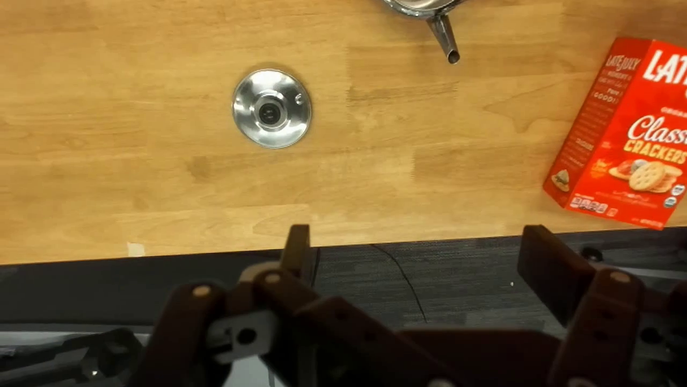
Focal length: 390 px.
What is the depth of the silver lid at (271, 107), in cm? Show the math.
Physical size ≈ 9.3 cm
Opposite edges: (271, 69), (271, 148)
Size in the image = 148 - 69 = 79 px
Depth = focal length * physical size / size in the image = 390 * 9.3 / 79 = 45.9 cm
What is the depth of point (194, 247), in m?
0.562
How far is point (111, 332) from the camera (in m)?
1.011
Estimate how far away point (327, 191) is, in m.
0.524
